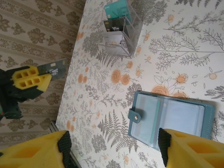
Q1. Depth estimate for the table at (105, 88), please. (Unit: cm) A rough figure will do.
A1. I'd say 42 centimeters.

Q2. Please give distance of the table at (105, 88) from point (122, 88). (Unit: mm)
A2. My estimate is 73 millimeters.

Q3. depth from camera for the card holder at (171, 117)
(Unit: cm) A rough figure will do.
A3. 24 centimeters.

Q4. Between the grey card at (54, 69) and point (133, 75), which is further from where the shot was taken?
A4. That would be point (133, 75).

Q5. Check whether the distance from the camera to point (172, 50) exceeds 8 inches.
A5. Yes.

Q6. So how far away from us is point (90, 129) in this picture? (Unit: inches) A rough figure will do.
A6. Somewhere near 17 inches.

